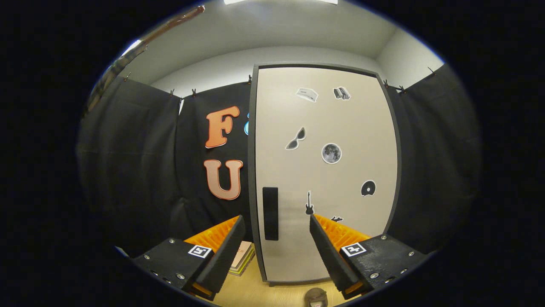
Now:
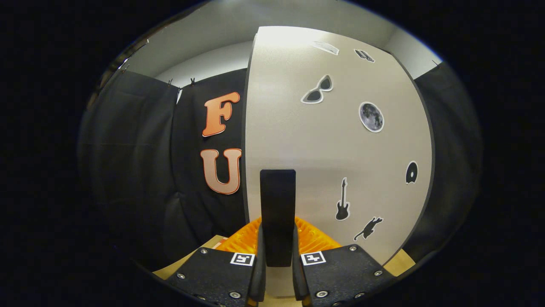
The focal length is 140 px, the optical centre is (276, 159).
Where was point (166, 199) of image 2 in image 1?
[171, 204]
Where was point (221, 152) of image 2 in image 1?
[223, 163]
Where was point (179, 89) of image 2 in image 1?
[181, 99]
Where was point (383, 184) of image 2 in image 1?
[343, 196]
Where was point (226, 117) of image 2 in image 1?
[227, 131]
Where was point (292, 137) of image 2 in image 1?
[281, 169]
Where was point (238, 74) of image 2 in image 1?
[238, 88]
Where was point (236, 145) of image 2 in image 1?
[237, 157]
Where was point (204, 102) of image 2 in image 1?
[205, 114]
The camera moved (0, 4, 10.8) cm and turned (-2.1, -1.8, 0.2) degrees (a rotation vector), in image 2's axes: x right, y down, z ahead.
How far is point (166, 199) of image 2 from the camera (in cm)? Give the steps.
Same point in image 1: (171, 204)
Lens distortion: too large to triangulate
Depth ~ 67.0 cm
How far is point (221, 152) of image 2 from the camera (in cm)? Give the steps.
Same point in image 1: (223, 163)
Lens distortion: small
With the camera's turn undone = (223, 163) rotated by (2.1, 1.8, -0.2) degrees = (228, 158)
Parallax in x = 228 - 221 = 7 px, too small to triangulate
Depth ~ 73.4 cm
